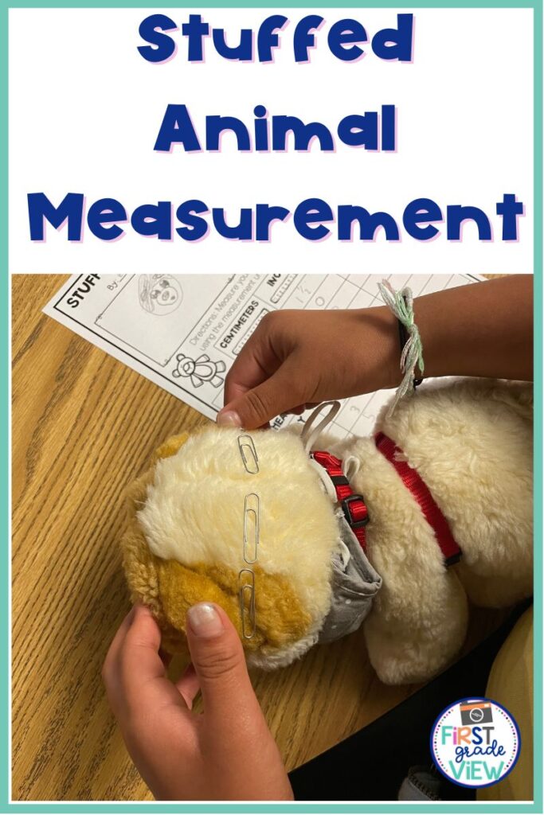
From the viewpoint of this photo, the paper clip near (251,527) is 322 millimetres away.
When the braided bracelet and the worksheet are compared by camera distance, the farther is the worksheet.
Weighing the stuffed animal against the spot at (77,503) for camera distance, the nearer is the stuffed animal.
